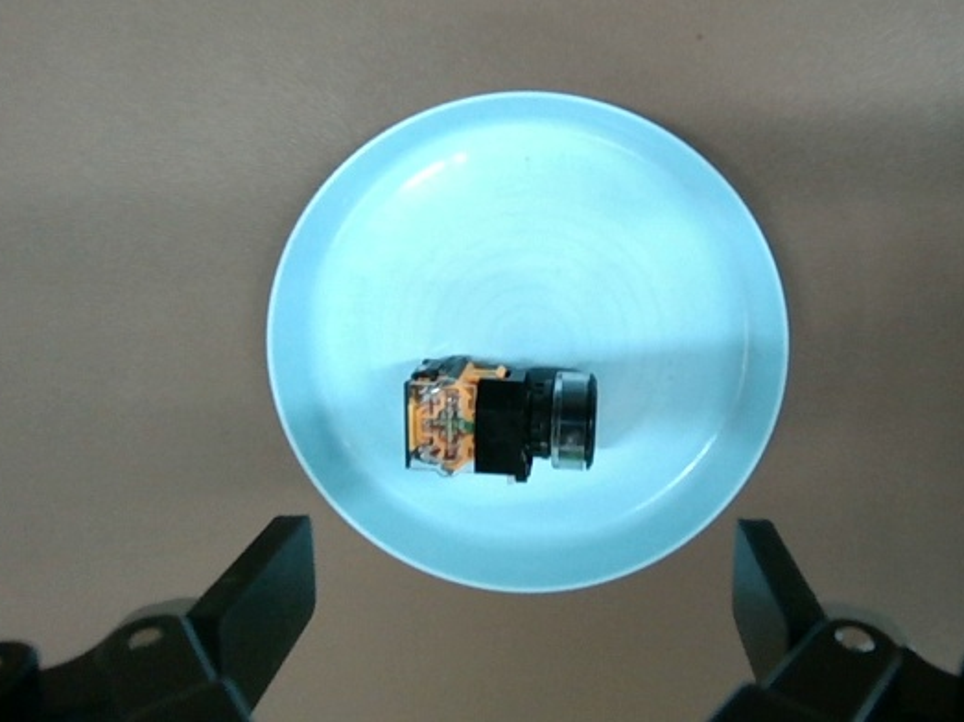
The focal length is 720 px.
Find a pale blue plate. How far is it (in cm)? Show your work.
Location: (548, 229)
Edge pixels: (268, 341), (787, 341)
Size in pixels = 787 - 268 = 519 px
Actual size ~ 18.5 cm
Distance = focal length * actual size / size in pixels = 720 * 18.5 / 519 = 25.7 cm
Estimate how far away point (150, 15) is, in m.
0.250
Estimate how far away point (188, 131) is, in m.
0.258
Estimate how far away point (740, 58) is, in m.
0.254
